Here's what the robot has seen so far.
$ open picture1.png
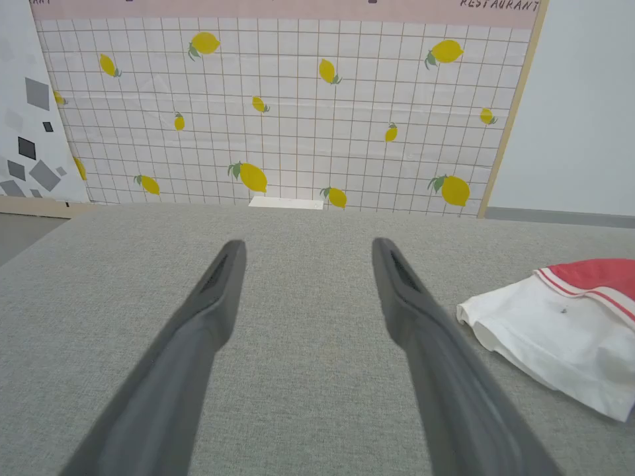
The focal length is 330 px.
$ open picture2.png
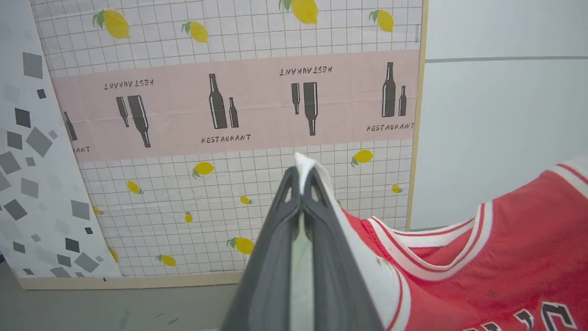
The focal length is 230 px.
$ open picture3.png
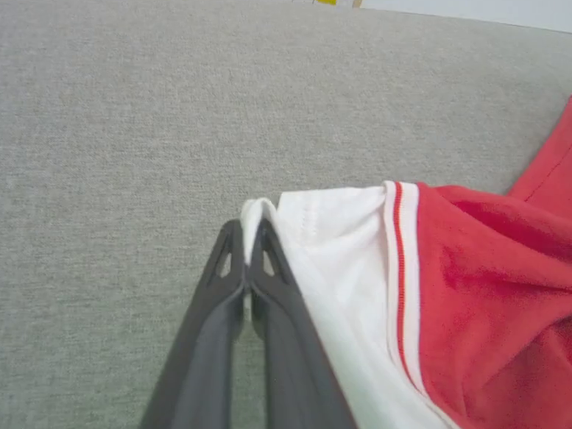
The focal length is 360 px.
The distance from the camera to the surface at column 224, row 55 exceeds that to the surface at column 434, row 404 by 10.9cm.
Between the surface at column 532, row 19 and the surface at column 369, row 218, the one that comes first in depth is the surface at column 369, row 218.
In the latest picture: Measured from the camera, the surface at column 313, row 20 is 31.5cm away.
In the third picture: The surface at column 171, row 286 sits 14.5cm from the camera.
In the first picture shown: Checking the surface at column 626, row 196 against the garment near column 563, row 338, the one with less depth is the garment near column 563, row 338.
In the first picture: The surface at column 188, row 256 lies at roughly 33.8cm from the camera.
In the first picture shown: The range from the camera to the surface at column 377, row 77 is 79.6cm.
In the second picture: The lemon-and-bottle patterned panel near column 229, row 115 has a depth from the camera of 76.6cm.
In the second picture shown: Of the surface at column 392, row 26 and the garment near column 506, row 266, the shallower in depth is the garment near column 506, row 266.
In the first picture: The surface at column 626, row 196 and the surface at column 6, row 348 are 158.5cm apart.
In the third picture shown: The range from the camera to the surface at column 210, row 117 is 20.4cm.
